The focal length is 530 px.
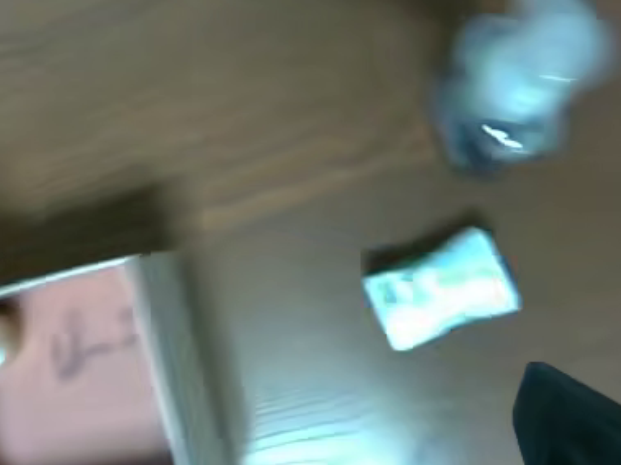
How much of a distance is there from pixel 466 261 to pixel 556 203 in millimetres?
82

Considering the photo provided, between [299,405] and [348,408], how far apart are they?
0.04m

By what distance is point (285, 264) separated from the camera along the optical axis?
0.40 metres

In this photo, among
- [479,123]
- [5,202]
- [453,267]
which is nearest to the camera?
[479,123]

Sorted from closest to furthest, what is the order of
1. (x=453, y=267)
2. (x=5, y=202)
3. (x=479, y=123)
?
(x=479, y=123) < (x=453, y=267) < (x=5, y=202)

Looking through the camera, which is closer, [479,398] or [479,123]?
[479,123]

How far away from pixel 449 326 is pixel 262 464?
0.17m

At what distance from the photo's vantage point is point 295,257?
0.40 m

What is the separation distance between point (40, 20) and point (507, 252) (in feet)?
1.33

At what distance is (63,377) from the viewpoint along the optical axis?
406 millimetres

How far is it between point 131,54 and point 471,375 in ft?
1.15

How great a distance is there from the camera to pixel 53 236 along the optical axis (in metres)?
0.41

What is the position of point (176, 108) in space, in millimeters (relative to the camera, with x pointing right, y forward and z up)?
(-105, 402, 96)

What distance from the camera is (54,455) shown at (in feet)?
1.33

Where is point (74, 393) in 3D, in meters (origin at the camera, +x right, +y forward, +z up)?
(-0.186, 0.406, -0.127)

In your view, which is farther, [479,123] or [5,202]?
[5,202]

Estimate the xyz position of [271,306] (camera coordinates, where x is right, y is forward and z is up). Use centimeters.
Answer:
(-3.0, 39.7, -5.5)

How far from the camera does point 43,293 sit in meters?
0.41

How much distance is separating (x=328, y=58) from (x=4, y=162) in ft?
0.90

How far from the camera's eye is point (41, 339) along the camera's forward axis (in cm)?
40.7

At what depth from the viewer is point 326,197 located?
395 mm

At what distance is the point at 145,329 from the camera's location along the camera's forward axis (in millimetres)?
310

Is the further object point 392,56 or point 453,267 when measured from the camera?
point 392,56
